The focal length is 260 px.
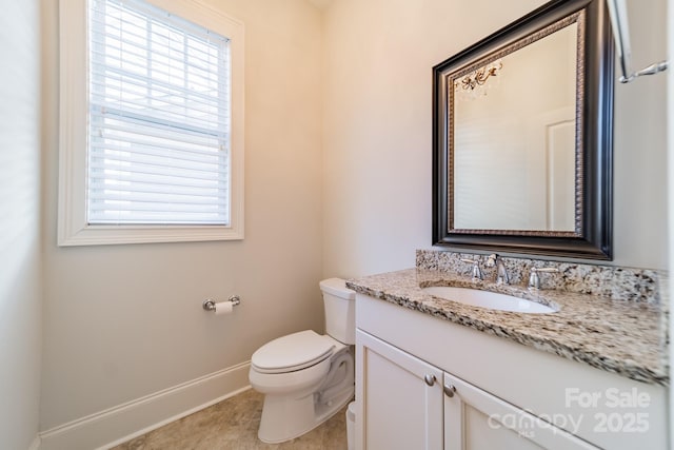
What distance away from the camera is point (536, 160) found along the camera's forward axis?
1.00 meters

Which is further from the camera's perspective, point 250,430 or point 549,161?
point 250,430

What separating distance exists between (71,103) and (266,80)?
3.49 ft

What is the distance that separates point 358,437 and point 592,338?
89cm

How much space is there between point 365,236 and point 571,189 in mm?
1059

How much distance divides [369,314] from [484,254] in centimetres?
60

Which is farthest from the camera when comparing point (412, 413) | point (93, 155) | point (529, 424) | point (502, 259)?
point (93, 155)

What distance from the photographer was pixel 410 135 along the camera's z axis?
1.46 m

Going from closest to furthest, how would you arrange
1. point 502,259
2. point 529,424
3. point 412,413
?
point 529,424 < point 412,413 < point 502,259

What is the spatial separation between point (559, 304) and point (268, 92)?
195 centimetres

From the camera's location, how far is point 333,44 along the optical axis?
2.00 metres

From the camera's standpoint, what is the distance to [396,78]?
1524mm

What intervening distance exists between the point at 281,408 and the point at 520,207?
4.83 ft

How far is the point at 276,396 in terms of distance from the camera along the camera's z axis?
1345 mm

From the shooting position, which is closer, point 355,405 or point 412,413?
point 412,413

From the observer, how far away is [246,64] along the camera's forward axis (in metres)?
1.73

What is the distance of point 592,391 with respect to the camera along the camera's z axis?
1.61 ft

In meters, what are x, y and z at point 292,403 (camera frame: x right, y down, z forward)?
(-0.23, 0.93, 1.36)

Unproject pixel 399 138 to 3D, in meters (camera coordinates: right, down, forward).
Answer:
(0.37, -0.50, 1.51)

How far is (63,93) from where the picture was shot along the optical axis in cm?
119

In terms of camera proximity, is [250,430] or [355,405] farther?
[250,430]

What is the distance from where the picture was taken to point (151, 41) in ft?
4.66

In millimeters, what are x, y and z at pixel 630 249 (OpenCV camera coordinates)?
(908, 75, 802)
